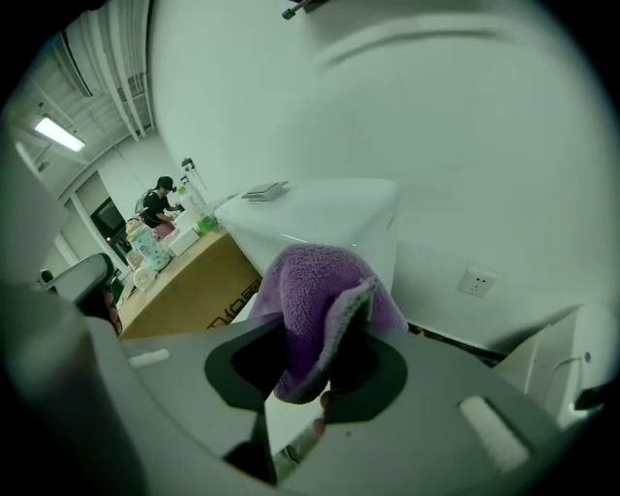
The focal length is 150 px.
Am I right that pixel (419, 322) is closer to the camera than pixel (372, 149), or not?
Nope.
Checking: how far is the cloth at (325, 300) from my camera right now?
8.9 cm.
Camera distance of pixel (400, 144)?
20.5 cm.
Depth-wise, pixel (436, 212) or pixel (346, 259): which comes first?
Pixel (346, 259).
What's the z-distance of pixel (217, 182) from the camera?
94.0 cm.
How far would I have to move to get from the cloth at (325, 300) to pixel (435, 256) in a straight line?
35.4 cm.
